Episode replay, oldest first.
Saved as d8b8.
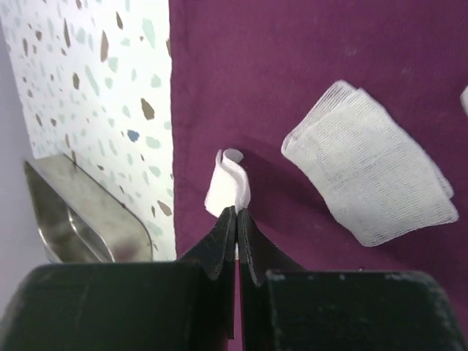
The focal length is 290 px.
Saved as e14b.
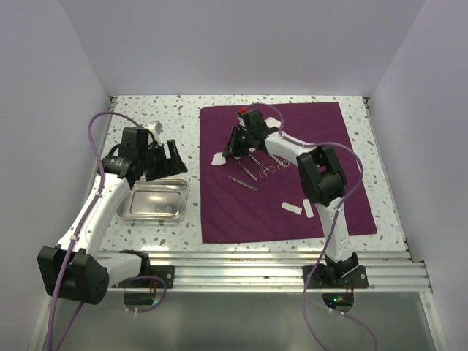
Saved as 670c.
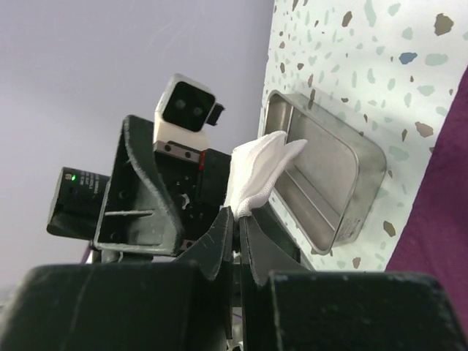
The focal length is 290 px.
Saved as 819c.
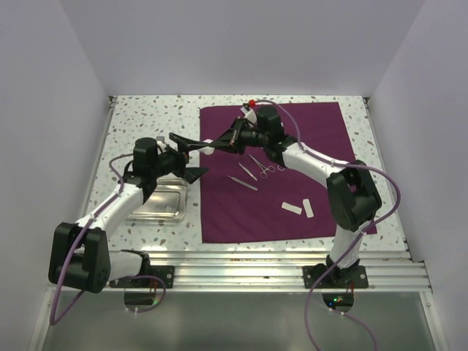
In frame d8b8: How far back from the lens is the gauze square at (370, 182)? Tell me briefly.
13.0 centimetres, roughly.
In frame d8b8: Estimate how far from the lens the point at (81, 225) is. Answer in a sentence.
It's 44.0 centimetres away.
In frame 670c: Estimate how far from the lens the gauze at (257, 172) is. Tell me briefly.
About 13.2 centimetres from the camera.
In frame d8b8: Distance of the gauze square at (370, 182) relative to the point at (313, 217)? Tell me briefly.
~3.9 centimetres
